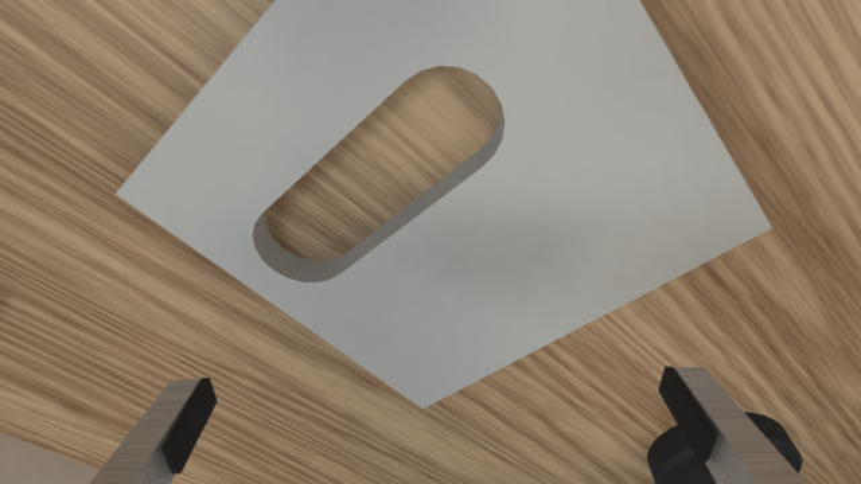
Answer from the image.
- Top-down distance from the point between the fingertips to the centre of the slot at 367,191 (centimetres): 3 cm
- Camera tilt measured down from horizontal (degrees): 54°
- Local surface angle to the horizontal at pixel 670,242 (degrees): 0°
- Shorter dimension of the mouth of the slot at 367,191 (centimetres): 5 cm
